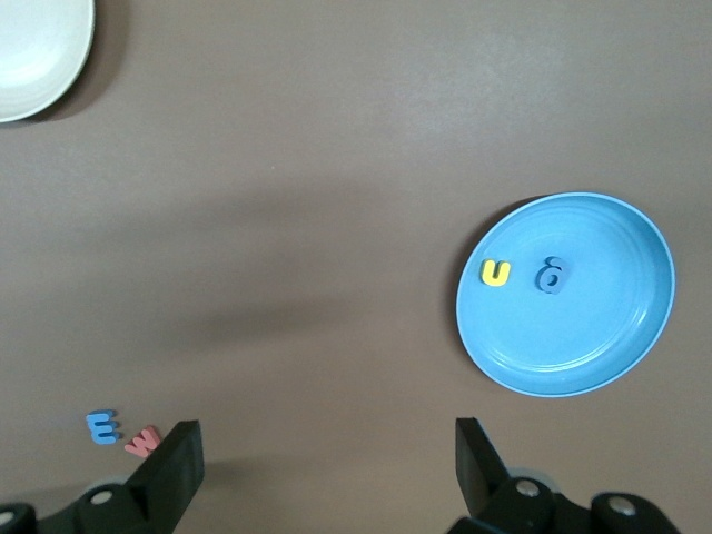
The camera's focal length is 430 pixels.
<question>Which is nearer to us in this shot, the spot at (280,491) or the spot at (297,235)?</question>
<answer>the spot at (297,235)</answer>
<question>What's the range from the camera to the blue letter near (550,275)?</question>
<answer>about 404 mm</answer>
<question>What is the depth value of the light blue plate near (601,356)?</question>
<answer>about 419 mm</answer>
<question>I'd like to know which is nearer the camera: the spot at (130,434) or the spot at (537,98).</question>
<answer>the spot at (537,98)</answer>
<question>does the camera sit more than 600 mm from the spot at (371,183)</question>
<answer>no</answer>
